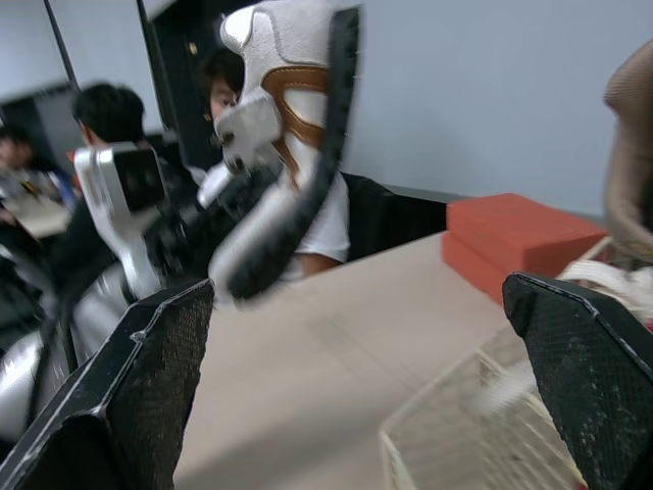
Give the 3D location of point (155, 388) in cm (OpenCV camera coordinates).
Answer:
(-2.9, 2.4, 6.8)

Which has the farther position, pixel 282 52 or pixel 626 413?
pixel 282 52

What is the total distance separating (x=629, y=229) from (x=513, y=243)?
306 mm

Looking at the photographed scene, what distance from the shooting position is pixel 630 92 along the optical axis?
0.160 meters

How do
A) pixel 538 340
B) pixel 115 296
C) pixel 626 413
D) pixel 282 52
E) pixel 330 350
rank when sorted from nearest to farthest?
pixel 626 413 < pixel 538 340 < pixel 282 52 < pixel 115 296 < pixel 330 350

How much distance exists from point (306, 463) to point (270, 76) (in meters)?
0.298

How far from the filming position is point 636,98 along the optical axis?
160mm

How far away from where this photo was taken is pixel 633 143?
0.580 ft

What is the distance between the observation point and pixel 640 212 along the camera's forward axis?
0.178 metres

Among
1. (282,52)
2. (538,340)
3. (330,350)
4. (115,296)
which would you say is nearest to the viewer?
(538,340)

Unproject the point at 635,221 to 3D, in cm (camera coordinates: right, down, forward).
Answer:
(14.3, -1.2, 17.9)

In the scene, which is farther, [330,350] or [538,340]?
[330,350]

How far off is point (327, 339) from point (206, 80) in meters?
0.715

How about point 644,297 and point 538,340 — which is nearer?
point 538,340

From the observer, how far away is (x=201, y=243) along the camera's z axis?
224 millimetres

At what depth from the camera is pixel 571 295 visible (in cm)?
7.6

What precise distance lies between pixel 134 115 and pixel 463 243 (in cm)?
84.1

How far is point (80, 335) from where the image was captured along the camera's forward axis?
239 mm

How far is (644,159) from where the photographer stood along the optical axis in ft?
0.582

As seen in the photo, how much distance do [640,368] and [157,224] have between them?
0.750 feet

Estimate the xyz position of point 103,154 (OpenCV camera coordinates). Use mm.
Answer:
(-125, -53, 223)

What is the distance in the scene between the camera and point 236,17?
0.179 metres
